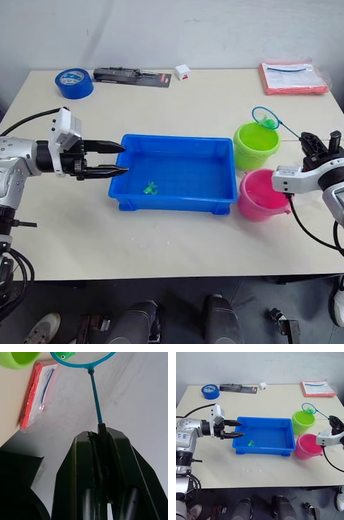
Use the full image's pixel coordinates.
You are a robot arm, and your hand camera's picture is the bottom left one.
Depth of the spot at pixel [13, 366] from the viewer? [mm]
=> 147 millimetres
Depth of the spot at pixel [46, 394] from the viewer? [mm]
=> 684 millimetres
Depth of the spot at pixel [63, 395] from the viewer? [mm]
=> 686 millimetres
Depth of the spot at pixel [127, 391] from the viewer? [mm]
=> 633 millimetres
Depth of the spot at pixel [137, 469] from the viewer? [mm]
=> 64 millimetres
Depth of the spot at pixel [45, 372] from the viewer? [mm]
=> 470 millimetres
